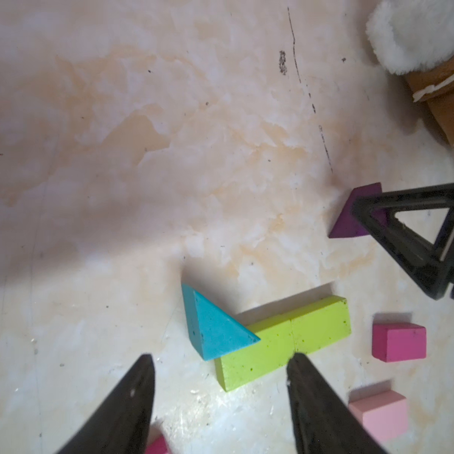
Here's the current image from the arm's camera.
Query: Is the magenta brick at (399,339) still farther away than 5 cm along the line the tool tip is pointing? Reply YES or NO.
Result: YES
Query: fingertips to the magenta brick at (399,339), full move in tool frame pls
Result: right 16.9 cm, down 11.2 cm, forward 10.7 cm
